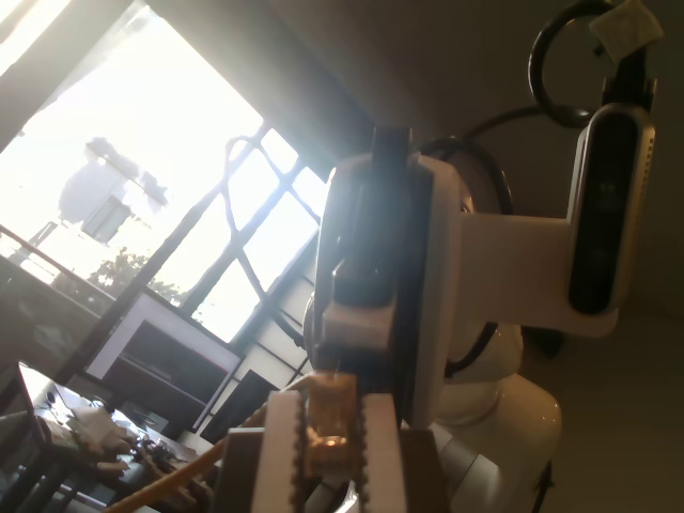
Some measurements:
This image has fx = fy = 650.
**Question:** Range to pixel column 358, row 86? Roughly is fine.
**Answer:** 2.5 m

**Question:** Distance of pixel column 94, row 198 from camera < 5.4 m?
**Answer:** Yes

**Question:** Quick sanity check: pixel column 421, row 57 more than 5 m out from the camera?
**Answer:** No

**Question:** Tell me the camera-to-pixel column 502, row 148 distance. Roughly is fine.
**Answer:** 2.6 m

